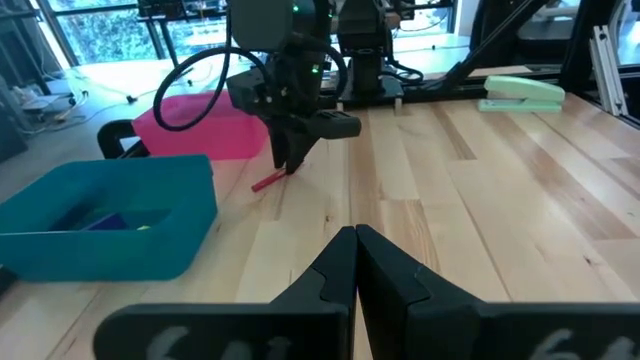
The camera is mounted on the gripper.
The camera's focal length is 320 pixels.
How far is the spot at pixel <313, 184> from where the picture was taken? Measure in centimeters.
40.4 centimeters.
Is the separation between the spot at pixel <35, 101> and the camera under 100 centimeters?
No.
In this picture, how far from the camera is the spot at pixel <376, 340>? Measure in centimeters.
8.0 centimeters.
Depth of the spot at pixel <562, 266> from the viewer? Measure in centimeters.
26.7 centimeters.
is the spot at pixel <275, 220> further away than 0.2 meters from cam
Yes.
